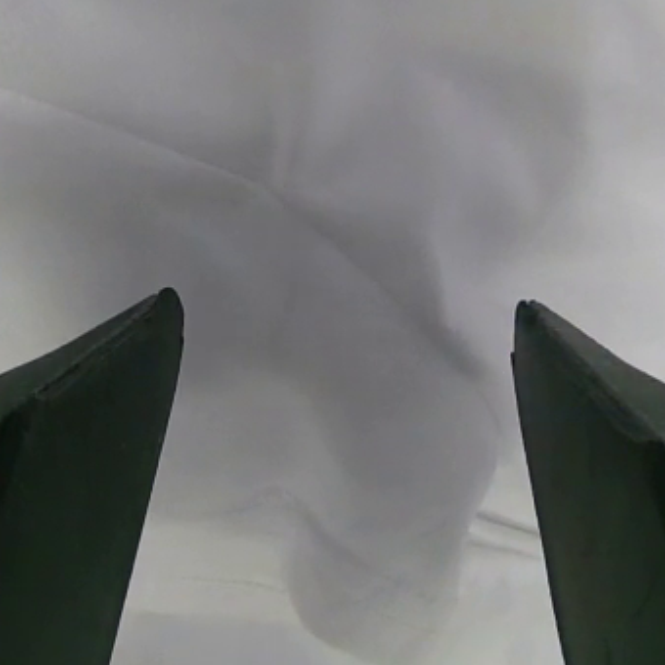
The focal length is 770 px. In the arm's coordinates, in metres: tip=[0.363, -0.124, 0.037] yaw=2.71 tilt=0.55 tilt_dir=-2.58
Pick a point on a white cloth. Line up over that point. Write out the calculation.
White cloth: pixel (288, 38)
Going straight down, the gripper lands at: (313, 259)
Error right in the image ≈ -0.004 m
Error up in the image ≈ 0.050 m
Image right, in the arm's axes = (cos(yaw), sin(yaw)) = (cos(2.71), sin(2.71)) = (-0.908, 0.418)
Image up, in the arm's axes = (-sin(yaw), cos(yaw)) = (-0.418, -0.908)
Move = error right × image right + error up × image up = -0.004 × (-0.908, 0.418) + 0.050 × (-0.418, -0.908) = (-0.017, -0.047) m
Goal = tip + move = (0.363, -0.124) + (-0.017, -0.047) = (0.346, -0.171) m
Distance to move = √((-0.017)² + (-0.047)²) = 0.050 m
Already lined up (within 0.02 m)? 0.050 ≥ 0.02, so no
